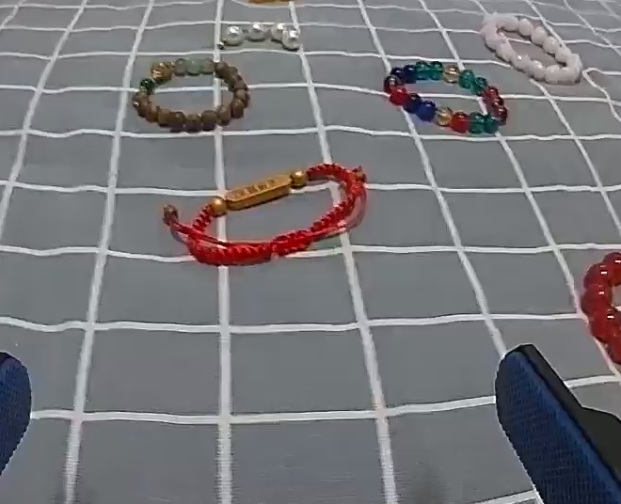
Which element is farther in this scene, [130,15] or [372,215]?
[130,15]

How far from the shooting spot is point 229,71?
0.990 feet

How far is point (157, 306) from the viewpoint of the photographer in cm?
21.1

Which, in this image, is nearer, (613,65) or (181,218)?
(181,218)

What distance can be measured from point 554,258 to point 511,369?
0.511 feet

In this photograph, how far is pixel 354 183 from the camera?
9.91 inches

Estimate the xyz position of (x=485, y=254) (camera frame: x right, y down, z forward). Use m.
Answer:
(0.076, 0.002, 0.243)

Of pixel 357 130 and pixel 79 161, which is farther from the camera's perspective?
pixel 357 130

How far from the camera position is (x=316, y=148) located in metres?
0.275

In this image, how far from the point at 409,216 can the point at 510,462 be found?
11.7cm

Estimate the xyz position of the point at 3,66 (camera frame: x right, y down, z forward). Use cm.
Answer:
(-18.3, -10.9, 29.9)

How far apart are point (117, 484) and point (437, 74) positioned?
0.278 m

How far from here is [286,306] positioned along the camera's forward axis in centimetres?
21.5

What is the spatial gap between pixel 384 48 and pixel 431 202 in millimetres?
134

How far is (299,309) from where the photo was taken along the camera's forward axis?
21.5cm

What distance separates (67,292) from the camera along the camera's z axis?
210 millimetres

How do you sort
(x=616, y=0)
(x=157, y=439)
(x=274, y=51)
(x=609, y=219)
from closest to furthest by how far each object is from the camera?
(x=157, y=439)
(x=609, y=219)
(x=274, y=51)
(x=616, y=0)

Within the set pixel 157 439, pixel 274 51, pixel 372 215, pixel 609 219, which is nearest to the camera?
pixel 157 439

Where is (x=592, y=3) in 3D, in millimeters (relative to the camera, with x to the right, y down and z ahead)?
(269, -224, 460)

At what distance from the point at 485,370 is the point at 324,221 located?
89 millimetres

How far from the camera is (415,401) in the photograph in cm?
19.1

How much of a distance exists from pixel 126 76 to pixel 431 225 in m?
0.185

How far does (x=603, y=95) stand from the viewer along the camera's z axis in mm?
341
